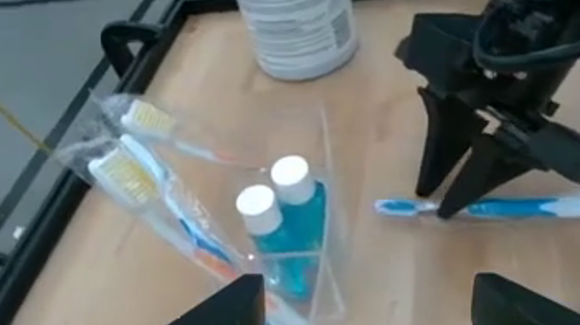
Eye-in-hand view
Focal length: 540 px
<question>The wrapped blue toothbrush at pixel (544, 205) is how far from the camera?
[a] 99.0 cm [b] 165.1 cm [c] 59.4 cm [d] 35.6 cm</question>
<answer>[d] 35.6 cm</answer>
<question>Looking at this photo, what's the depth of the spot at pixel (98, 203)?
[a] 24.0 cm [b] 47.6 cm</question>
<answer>[b] 47.6 cm</answer>
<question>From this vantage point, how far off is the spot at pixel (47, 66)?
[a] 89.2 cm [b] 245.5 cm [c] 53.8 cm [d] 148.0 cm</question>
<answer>[b] 245.5 cm</answer>
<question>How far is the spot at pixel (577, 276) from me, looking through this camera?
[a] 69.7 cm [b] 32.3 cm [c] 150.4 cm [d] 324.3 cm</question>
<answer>[b] 32.3 cm</answer>
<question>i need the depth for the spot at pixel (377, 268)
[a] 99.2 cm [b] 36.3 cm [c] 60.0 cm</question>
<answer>[b] 36.3 cm</answer>
